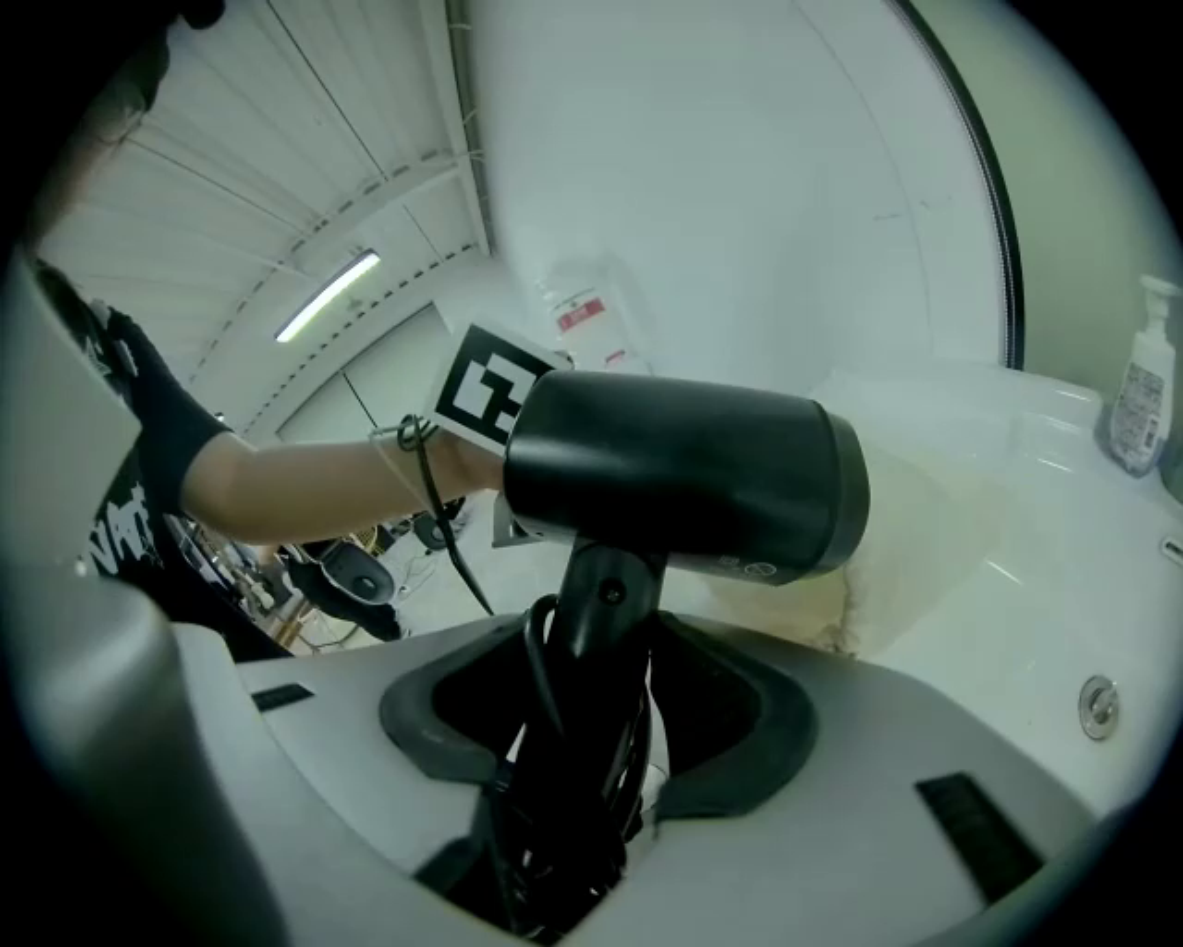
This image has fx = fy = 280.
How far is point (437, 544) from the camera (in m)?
2.478
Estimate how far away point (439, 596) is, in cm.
185.4
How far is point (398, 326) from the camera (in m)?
3.168
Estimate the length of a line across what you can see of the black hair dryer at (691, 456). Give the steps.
Real size ≈ 6.4 cm
Opposite edges: (672, 556), (706, 384)
Size in pixels = √((706 − 672)² + (556 − 384)²) = 175 px
